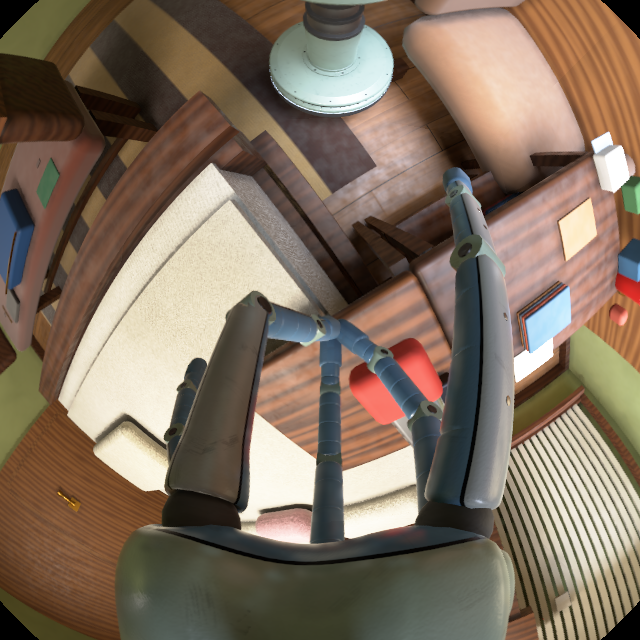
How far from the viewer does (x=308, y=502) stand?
40.52 inches

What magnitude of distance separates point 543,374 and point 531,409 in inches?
12.62

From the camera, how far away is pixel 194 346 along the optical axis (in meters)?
0.608

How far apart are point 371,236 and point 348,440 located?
22.15 inches

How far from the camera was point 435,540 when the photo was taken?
0.022 meters

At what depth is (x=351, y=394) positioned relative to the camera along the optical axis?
51.4 cm

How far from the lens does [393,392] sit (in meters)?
0.128

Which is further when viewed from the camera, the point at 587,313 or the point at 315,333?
the point at 587,313

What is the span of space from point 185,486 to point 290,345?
1.469 feet

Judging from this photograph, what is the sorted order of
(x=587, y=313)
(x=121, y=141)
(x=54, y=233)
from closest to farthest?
(x=587, y=313) → (x=54, y=233) → (x=121, y=141)

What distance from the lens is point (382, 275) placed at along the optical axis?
46.62 inches

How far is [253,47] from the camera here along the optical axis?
0.644m

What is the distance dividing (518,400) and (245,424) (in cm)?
225.0

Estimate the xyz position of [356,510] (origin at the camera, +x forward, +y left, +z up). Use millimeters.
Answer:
(977, -173, -904)

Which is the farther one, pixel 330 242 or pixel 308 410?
pixel 330 242

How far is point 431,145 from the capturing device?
886mm

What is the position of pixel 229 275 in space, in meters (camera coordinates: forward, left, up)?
(0.520, 0.193, 0.095)

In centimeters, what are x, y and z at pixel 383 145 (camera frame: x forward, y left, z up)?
(90.4, -27.3, 75.0)

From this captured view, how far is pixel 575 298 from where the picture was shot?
42.0 cm

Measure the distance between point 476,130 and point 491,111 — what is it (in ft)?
0.285

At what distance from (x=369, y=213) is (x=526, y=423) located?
1.854 m

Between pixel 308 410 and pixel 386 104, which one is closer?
pixel 308 410

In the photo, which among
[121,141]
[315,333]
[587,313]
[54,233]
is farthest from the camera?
[121,141]
